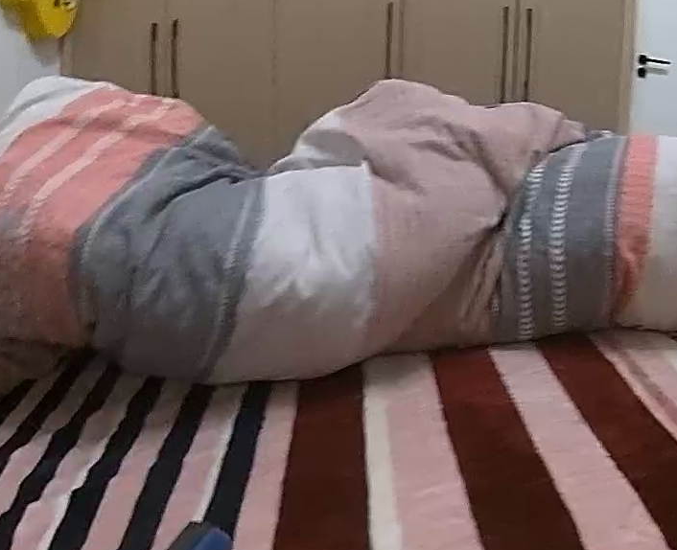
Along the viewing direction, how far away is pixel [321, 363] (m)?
0.635 metres
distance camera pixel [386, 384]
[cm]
63.8 centimetres
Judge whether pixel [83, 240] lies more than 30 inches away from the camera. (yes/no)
no
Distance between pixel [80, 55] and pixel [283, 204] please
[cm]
184.3 centimetres
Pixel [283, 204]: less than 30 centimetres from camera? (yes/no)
no
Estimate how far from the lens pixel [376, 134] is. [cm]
72.0 centimetres
